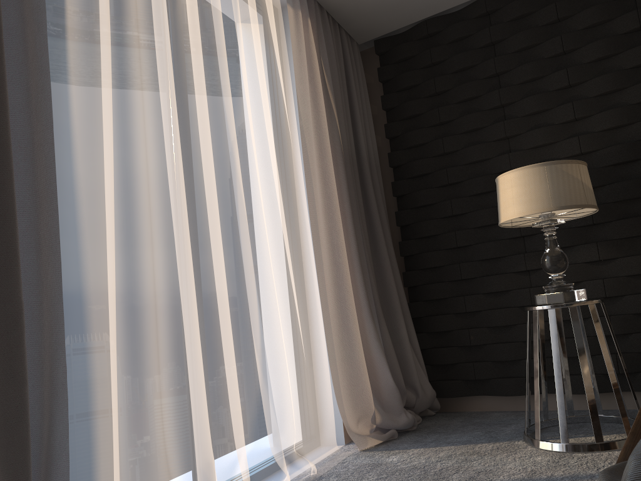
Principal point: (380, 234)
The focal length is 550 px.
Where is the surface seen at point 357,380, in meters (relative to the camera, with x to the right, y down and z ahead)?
(-0.12, 0.74, 2.80)

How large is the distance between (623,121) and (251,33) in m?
1.96

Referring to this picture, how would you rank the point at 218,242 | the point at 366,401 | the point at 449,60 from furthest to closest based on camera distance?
the point at 449,60
the point at 366,401
the point at 218,242

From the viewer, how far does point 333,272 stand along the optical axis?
2.85 metres

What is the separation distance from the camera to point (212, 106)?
2182 millimetres

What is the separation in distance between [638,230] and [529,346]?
2.83 feet

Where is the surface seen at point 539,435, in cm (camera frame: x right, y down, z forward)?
(69, 87, 239)

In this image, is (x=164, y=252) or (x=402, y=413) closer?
(x=164, y=252)

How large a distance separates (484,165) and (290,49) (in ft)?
4.38

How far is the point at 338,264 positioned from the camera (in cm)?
286

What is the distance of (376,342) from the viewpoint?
288 cm

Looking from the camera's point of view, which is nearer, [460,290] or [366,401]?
[366,401]

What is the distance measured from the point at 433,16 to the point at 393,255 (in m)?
1.60

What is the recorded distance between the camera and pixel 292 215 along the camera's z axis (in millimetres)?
2647

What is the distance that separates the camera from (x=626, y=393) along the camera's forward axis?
9.63 feet

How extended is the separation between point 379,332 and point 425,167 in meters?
1.12

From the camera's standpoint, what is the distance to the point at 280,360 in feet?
7.56

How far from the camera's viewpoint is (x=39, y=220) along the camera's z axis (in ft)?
4.19

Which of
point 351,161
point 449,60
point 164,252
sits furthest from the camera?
point 449,60

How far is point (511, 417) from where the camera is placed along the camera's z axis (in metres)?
3.06

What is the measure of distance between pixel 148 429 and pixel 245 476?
489mm

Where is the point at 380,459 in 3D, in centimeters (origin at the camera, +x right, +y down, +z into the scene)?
(0, 102, 252)
